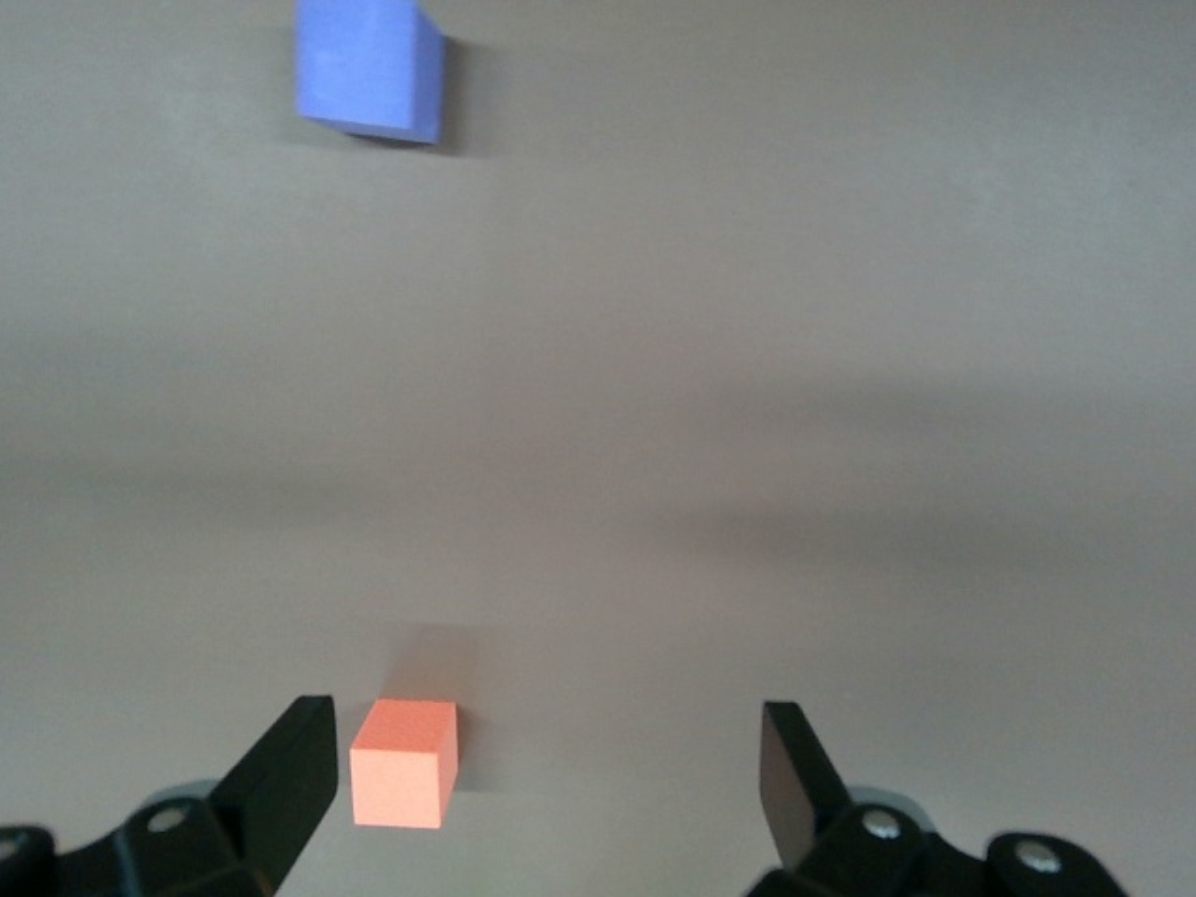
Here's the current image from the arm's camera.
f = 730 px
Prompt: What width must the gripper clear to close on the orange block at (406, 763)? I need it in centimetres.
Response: Approx. 7.8 centimetres

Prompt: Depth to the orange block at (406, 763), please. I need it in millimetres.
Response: Approx. 488 millimetres

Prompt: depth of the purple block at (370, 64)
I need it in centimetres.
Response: Approx. 36.5 centimetres

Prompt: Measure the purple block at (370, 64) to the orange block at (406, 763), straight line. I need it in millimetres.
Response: Approx. 427 millimetres

